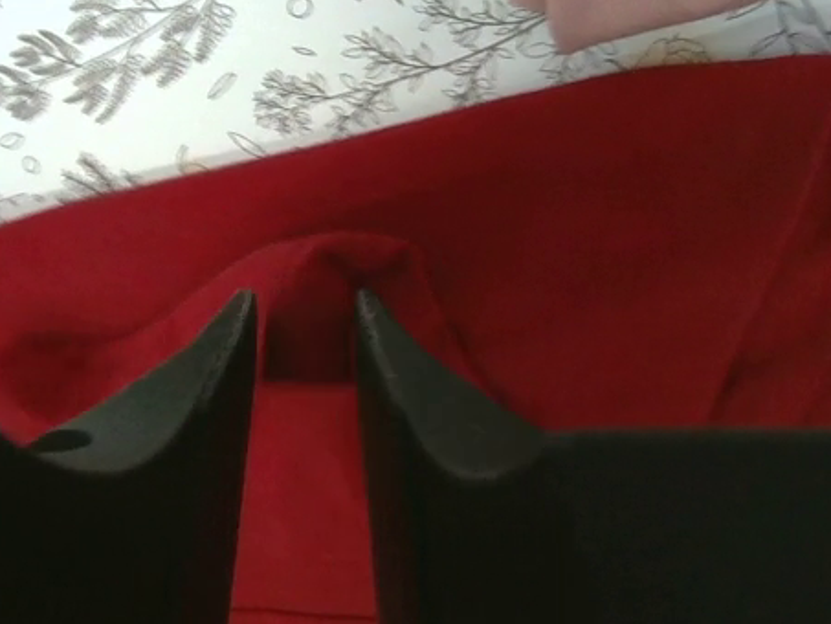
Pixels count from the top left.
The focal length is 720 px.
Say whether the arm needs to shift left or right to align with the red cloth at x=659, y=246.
The answer is right.
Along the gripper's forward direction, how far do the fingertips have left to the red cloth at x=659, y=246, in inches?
Close to 0.5 inches.
